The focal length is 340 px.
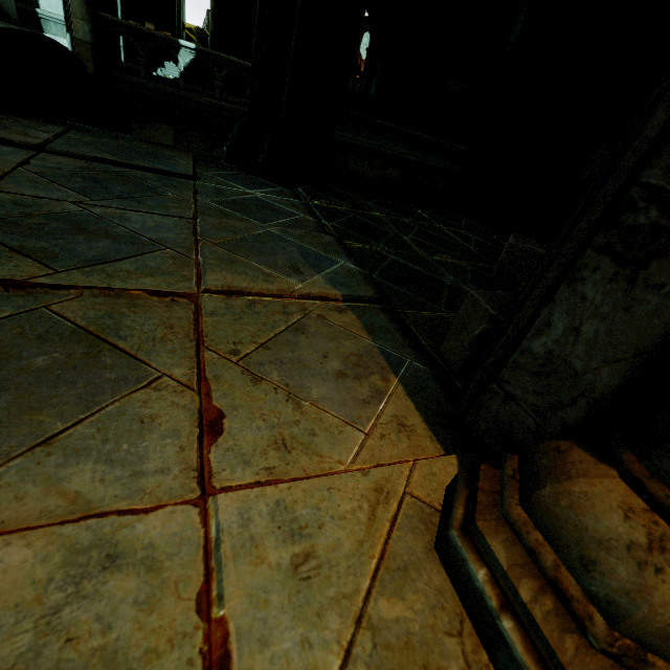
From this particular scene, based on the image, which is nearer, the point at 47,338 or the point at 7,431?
the point at 7,431

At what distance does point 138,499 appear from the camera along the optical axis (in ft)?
2.51

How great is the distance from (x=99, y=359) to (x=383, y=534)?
979 millimetres

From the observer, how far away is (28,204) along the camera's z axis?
1.69 metres

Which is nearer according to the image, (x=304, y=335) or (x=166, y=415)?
(x=166, y=415)

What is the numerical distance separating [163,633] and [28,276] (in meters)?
1.30

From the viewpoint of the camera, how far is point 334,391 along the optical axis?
3.88 ft

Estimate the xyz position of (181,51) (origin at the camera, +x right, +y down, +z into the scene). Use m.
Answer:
(-4.49, -8.28, 9.80)

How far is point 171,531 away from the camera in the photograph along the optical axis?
0.71m

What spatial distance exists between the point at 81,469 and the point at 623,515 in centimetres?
109

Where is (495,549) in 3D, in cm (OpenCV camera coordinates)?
(32, 43, 67)

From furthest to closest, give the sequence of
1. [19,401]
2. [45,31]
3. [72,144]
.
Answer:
[45,31] → [72,144] → [19,401]

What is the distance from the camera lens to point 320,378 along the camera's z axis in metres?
1.22

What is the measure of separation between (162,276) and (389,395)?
1.10 metres

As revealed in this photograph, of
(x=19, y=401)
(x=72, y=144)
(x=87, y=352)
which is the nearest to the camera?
(x=19, y=401)

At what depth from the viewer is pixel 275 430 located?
0.98 meters

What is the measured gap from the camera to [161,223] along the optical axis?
6.33 ft

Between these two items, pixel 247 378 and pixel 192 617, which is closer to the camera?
pixel 192 617

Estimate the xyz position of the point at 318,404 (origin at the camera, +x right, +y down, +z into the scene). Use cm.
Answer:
(-5, 23, 111)

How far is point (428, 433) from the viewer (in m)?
1.13

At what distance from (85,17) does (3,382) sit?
499 inches

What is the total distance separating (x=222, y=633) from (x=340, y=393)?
0.71m

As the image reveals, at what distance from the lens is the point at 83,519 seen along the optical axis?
681mm
